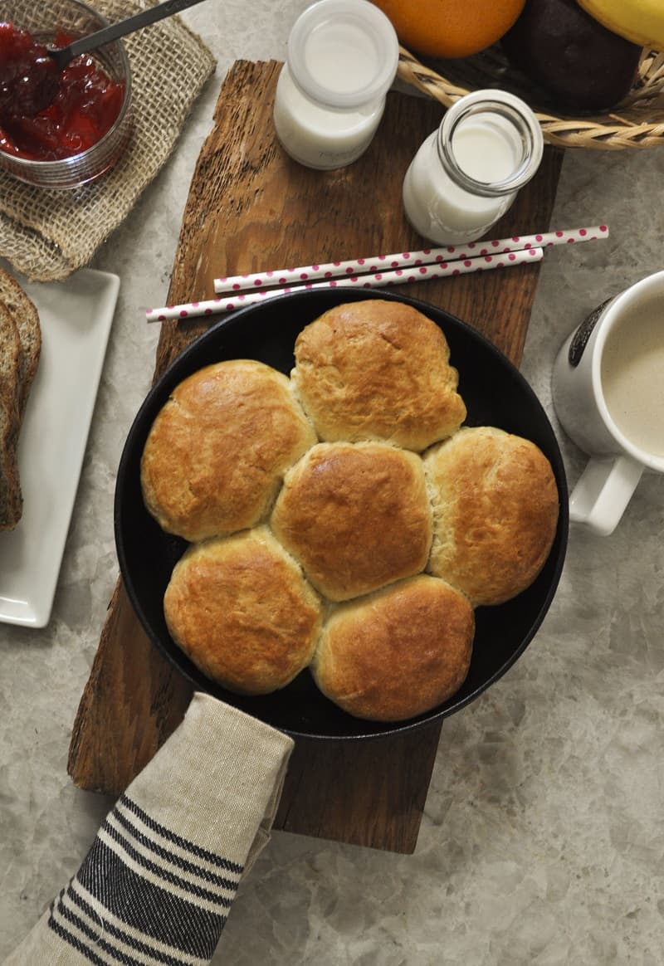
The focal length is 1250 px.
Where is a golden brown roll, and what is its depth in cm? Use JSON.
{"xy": [222, 448], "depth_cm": 61.6}
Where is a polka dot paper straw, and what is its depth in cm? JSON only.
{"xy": [352, 282], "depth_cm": 68.4}
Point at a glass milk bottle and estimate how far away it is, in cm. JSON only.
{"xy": [473, 167], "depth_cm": 65.6}
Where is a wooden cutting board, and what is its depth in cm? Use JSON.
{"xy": [277, 235], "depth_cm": 69.3}
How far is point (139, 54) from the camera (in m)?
0.710
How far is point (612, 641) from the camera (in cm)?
75.5
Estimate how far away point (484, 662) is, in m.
0.668
